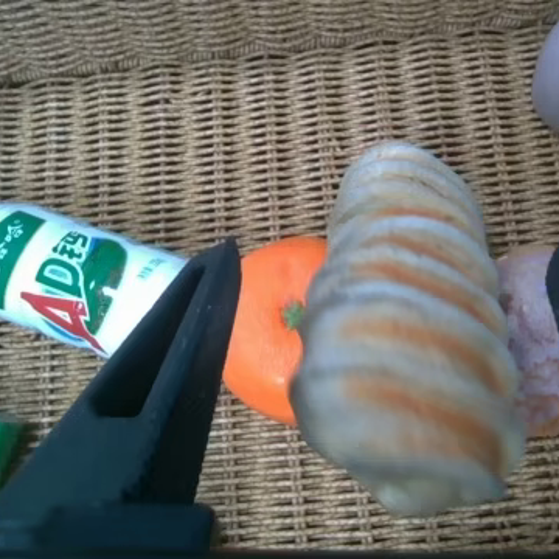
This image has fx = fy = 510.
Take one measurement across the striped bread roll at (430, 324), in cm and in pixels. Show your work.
Real size ≈ 6.0 cm
Opposite edges: (306, 348), (503, 310)
Apparent size = sqrt((503 - 306)^2 + (348 - 310)^2) = 201 px
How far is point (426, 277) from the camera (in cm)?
14.4
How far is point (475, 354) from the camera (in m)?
0.140
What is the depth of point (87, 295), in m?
0.195
